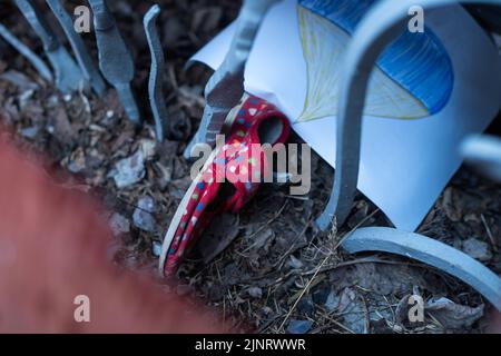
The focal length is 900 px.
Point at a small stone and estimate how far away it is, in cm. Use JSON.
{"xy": [129, 170], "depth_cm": 82.1}
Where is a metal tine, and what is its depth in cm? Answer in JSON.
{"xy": [156, 72], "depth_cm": 75.0}
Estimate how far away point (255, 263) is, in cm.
76.2
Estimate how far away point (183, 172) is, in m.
0.815
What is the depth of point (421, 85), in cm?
77.4
